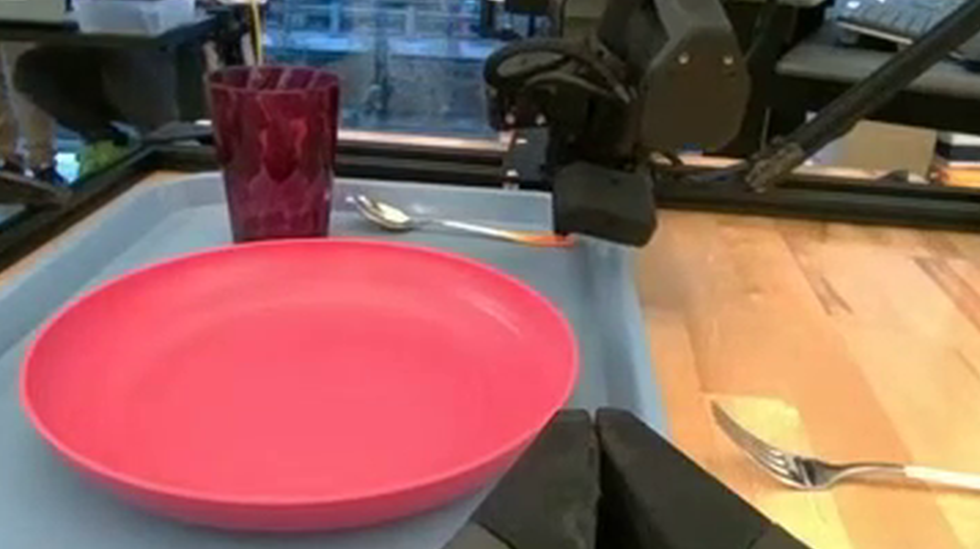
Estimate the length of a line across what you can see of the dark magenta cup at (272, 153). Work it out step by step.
True size ≈ 7.5 cm
Edge pixels: (220, 153), (333, 153)
Size in pixels = 333 - 220 = 113 px
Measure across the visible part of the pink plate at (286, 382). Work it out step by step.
True size ≈ 24.6 cm
Edge pixels: (23, 384), (572, 384)
Size in pixels = 572 - 23 = 549 px
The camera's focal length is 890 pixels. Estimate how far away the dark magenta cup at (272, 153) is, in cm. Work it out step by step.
Depth = focal length * true size / size in pixels = 890 * 7.5 / 113 = 59.1 cm
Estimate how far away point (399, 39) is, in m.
3.414
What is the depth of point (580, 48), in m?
0.527
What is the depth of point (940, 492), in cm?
41.7
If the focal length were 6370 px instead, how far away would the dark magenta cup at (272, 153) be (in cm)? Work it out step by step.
Depth = focal length * true size / size in pixels = 6370 * 7.5 / 113 = 422.8 cm
